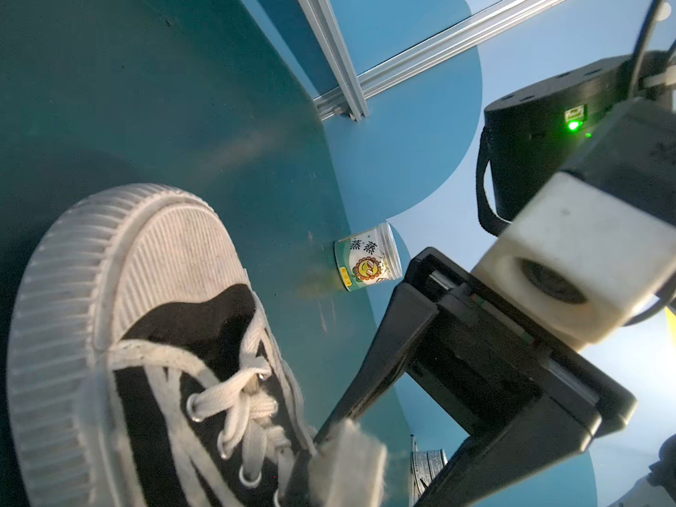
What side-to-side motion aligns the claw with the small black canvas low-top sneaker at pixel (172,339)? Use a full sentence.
The off-center distance of the small black canvas low-top sneaker at pixel (172,339) from the gripper centerline is 0.044 metres left.
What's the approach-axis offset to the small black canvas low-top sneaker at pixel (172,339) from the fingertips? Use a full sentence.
The forward offset of the small black canvas low-top sneaker at pixel (172,339) from the gripper's fingertips along the tool axis is 0.019 metres.
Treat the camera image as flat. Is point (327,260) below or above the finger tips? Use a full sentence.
Point (327,260) appears above the finger tips in the camera image.
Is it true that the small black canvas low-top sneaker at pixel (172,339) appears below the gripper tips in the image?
No.
